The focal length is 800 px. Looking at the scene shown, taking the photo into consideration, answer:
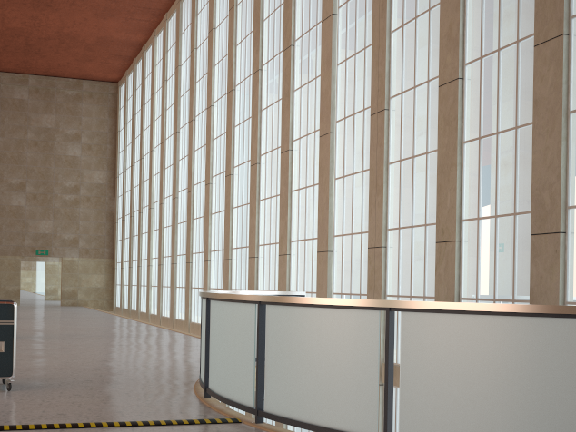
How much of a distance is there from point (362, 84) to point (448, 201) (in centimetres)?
589

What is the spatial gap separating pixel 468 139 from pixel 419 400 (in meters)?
9.91

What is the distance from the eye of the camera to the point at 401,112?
20.4m

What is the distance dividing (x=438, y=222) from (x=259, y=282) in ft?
41.1

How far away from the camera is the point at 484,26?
1731 centimetres

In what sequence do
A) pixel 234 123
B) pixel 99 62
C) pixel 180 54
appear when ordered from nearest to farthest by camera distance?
pixel 234 123
pixel 180 54
pixel 99 62

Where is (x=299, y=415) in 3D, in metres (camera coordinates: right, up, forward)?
(0.15, -2.51, 9.99)

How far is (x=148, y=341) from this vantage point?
25.5 metres

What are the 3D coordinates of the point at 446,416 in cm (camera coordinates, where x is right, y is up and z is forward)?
(168, -212, 850)

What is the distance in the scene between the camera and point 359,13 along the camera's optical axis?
23.0 m

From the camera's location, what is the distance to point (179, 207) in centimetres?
4217

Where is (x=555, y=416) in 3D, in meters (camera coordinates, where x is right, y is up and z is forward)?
(2.62, -1.97, 7.97)

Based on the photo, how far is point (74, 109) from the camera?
200ft

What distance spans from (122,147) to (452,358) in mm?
53903

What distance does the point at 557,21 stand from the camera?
49.1ft

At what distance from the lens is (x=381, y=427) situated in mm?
20228

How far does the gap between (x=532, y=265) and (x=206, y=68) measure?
25.6 meters

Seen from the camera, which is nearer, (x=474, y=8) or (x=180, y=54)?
(x=474, y=8)

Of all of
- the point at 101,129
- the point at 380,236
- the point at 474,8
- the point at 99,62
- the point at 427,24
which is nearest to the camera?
the point at 474,8

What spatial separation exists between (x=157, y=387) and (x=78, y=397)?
1.88 meters

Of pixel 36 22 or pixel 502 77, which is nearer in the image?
pixel 502 77

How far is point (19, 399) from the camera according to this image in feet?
40.6
